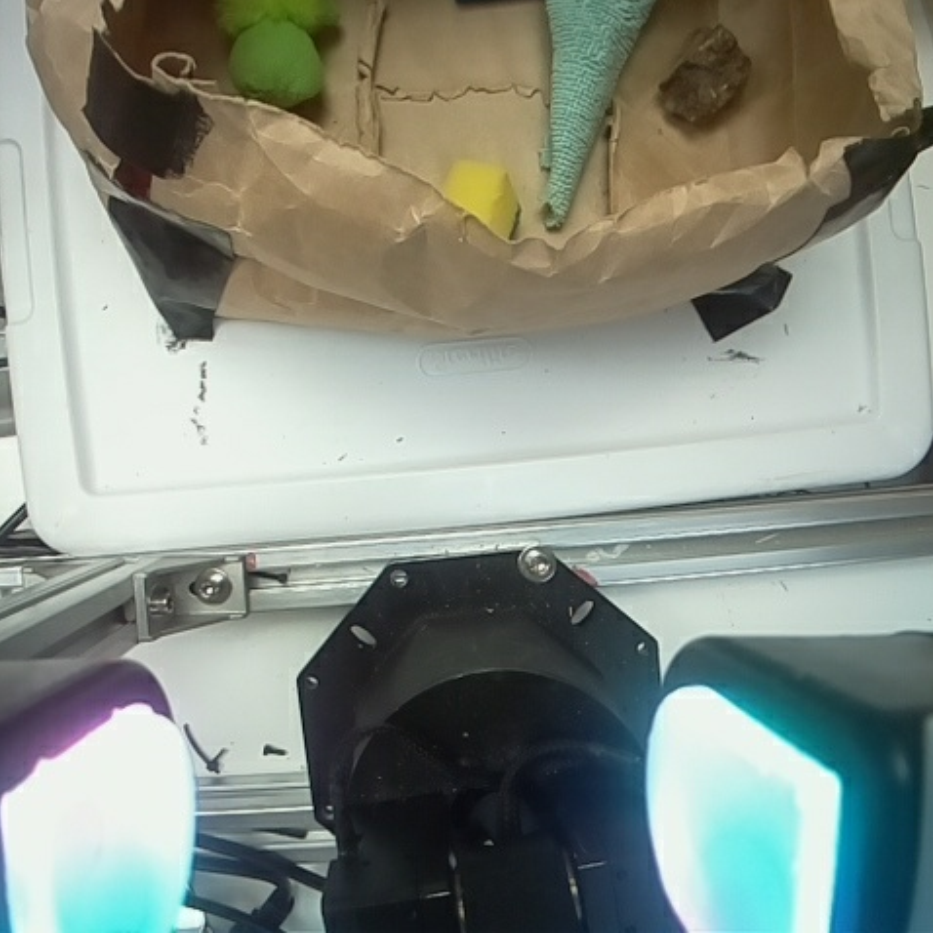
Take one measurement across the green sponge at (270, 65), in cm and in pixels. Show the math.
Physical span ≈ 3.8 cm
Opposite edges: (229, 65), (321, 65)
Span in the image = 321 − 229 = 92 px
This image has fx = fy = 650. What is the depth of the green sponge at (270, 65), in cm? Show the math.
Distance = focal length × physical span / span in the image = 650 × 3.8 / 92 = 26.8 cm
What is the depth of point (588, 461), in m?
0.311
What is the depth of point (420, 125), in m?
0.285
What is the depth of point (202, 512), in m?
0.328
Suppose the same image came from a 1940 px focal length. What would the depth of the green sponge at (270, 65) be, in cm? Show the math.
Distance = focal length × physical span / span in the image = 1940 × 3.8 / 92 = 80.1 cm
